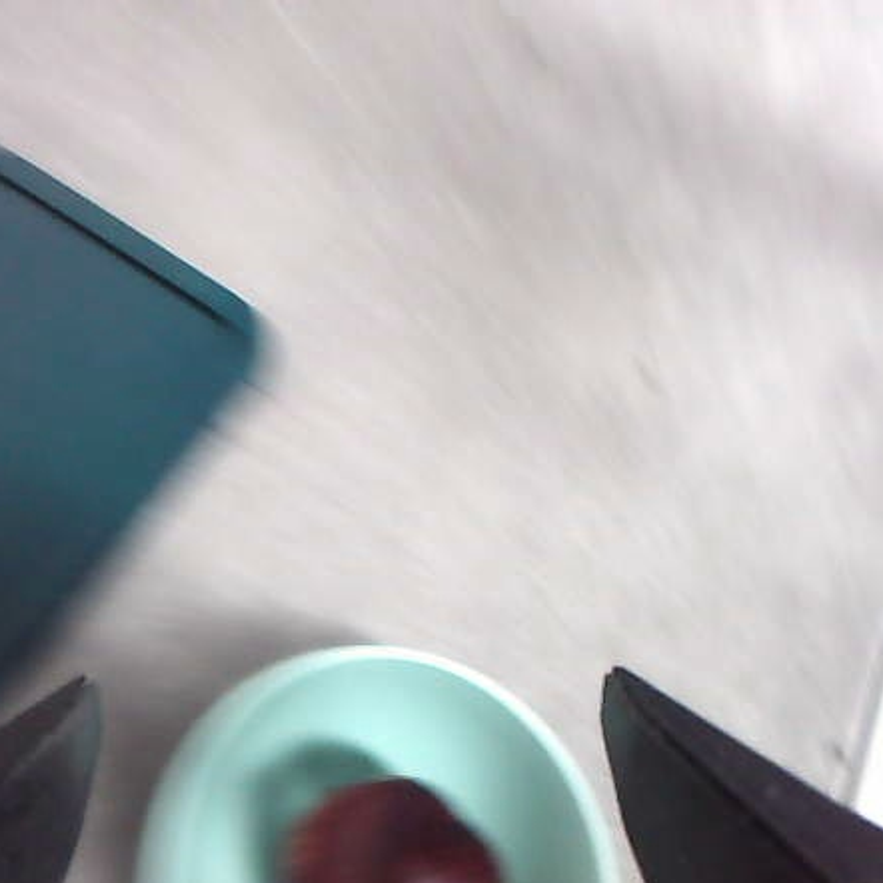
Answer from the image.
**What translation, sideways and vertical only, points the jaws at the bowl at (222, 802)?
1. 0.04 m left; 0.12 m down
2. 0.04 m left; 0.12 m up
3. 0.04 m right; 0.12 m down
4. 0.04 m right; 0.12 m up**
1

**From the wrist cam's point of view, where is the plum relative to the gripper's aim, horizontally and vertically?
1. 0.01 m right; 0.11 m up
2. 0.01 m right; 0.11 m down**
2

